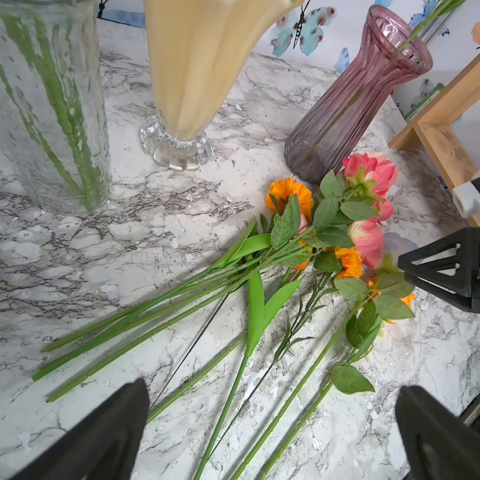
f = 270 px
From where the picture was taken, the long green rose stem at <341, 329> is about 14.5 inches away.
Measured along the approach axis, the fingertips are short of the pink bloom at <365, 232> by 10.7 inches.
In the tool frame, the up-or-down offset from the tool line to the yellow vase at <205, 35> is 5.1 inches up.
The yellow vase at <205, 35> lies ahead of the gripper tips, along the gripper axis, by 7.7 inches.
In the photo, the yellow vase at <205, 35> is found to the left of the gripper.
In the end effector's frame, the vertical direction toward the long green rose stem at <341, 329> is down.
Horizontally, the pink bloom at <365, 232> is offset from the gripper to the right.
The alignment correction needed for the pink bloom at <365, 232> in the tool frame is 5.0 inches right and 2.5 inches down.
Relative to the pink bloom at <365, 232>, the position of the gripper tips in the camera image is lower.
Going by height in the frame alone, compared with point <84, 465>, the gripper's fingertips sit higher.
